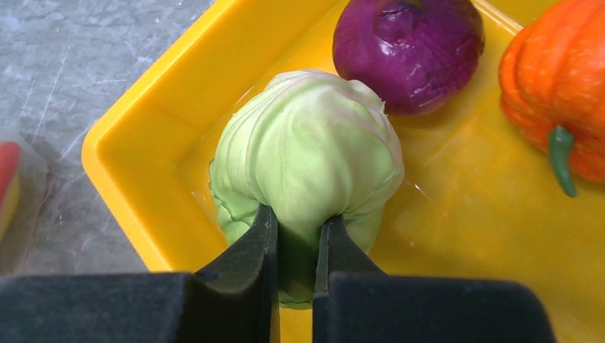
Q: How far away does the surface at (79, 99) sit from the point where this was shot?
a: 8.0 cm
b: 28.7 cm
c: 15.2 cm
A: b
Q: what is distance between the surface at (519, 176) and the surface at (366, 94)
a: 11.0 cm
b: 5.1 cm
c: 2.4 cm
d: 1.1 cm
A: a
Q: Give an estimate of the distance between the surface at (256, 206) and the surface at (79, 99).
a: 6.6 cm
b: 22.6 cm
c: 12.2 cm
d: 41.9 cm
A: b
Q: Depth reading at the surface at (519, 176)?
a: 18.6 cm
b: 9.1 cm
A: a
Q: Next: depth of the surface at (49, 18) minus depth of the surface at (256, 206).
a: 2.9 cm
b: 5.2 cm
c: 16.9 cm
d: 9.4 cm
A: c
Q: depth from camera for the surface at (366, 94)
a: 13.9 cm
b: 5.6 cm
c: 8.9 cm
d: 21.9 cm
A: a
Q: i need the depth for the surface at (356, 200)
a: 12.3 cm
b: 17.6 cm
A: a
